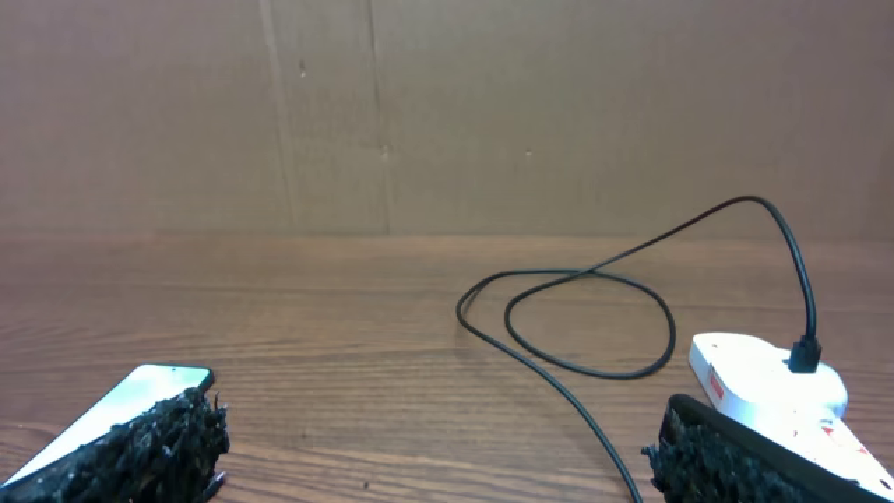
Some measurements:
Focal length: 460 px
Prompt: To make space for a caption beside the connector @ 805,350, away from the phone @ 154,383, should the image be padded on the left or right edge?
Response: right

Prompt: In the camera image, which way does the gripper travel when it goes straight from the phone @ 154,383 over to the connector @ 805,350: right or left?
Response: right

